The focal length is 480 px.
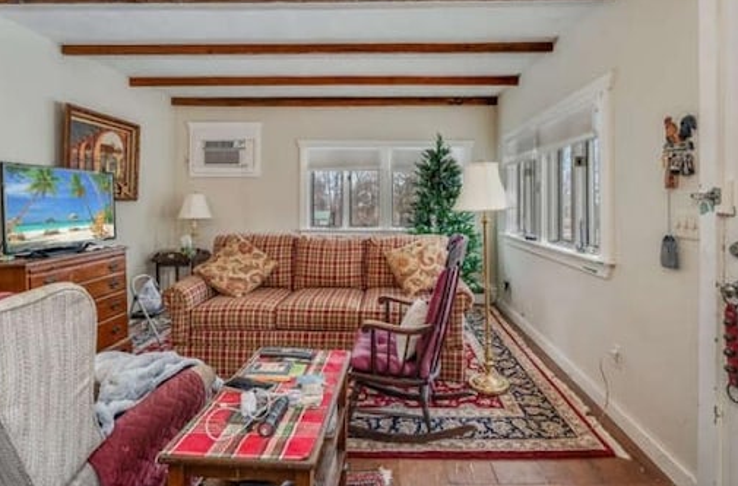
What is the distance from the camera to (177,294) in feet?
10.9

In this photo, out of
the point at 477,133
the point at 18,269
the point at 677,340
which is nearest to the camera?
the point at 677,340

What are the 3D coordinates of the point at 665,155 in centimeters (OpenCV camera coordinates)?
(134, -40, 208)

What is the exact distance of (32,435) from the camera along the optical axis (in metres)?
1.08

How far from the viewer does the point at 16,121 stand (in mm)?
3575

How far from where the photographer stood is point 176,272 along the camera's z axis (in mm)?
5623

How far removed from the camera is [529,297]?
4330 mm

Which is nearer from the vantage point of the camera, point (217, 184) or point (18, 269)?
point (18, 269)

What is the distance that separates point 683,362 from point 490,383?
1.29 meters

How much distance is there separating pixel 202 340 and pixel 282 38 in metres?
2.34

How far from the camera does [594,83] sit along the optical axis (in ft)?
9.26

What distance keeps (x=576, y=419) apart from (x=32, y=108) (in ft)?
14.3

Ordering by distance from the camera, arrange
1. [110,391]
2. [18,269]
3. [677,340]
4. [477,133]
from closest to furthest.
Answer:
[110,391] → [677,340] → [18,269] → [477,133]

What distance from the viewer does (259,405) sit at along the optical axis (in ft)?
5.14

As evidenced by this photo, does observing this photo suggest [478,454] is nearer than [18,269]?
Yes

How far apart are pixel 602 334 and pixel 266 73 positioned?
3817mm

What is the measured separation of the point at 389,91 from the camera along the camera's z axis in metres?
5.31

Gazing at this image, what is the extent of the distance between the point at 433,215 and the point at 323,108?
1.89m

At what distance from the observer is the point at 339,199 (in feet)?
19.6

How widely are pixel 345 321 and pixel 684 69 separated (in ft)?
7.74

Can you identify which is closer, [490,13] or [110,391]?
[110,391]

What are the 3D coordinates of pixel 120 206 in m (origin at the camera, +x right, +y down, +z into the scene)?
(-2.49, -0.37, 4.93)

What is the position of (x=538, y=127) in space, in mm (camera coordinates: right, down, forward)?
(1468, -998, 4027)
